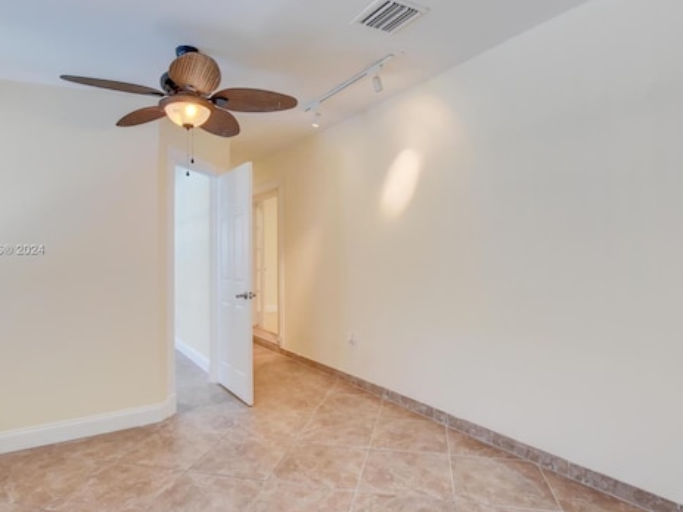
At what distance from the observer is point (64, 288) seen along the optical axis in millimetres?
2864

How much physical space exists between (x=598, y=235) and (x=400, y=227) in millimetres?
1508

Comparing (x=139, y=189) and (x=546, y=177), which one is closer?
(x=546, y=177)

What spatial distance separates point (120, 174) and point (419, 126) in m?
2.43

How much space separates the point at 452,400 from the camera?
3.04 metres

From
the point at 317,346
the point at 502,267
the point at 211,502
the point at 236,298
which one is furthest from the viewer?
the point at 317,346

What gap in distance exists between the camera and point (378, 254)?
366 centimetres

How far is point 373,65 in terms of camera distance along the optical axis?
282 cm

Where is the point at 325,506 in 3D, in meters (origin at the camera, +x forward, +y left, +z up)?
(2.10, 0.09, -1.33)

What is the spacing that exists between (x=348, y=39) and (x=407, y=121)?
1036mm

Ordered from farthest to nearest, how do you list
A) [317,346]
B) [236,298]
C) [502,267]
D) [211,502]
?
[317,346]
[236,298]
[502,267]
[211,502]

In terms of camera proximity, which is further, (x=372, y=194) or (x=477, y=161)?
(x=372, y=194)

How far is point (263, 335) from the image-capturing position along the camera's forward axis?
19.7ft

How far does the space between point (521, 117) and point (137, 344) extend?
10.7 ft

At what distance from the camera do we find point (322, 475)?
240cm

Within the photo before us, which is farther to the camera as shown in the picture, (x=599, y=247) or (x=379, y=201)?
(x=379, y=201)

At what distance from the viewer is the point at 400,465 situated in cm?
252

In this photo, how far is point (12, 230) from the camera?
2712 mm

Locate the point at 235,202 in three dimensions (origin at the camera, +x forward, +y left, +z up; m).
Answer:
(3.66, 1.00, 0.50)

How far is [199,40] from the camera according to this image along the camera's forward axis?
240 centimetres

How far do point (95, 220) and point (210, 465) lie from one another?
77.7 inches

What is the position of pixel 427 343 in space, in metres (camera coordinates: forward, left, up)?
(3.22, -0.68, -0.70)

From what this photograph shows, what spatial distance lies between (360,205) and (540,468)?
8.14ft
